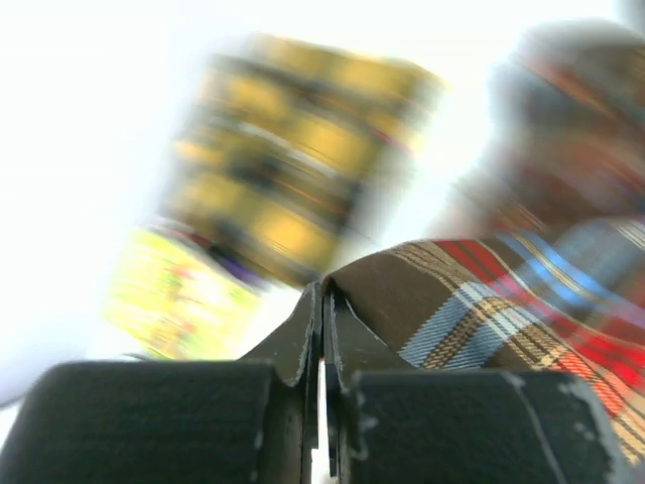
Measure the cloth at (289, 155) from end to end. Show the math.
Real span ≈ 27.9 cm
Edge pixels: (242, 260), (337, 52)
Span in pixels = √((337 − 242)² + (260 − 52)²) = 229 px
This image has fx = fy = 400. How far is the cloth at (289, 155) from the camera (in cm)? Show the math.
Distance from the camera = focal length × real span ÷ span in pixels = 400 × 27.9 ÷ 229 = 48.7 cm
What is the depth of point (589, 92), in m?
0.405
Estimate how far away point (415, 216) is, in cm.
44.2
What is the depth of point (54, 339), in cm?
48.8
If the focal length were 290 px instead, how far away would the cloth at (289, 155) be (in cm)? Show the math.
Distance from the camera = focal length × real span ÷ span in pixels = 290 × 27.9 ÷ 229 = 35.3 cm
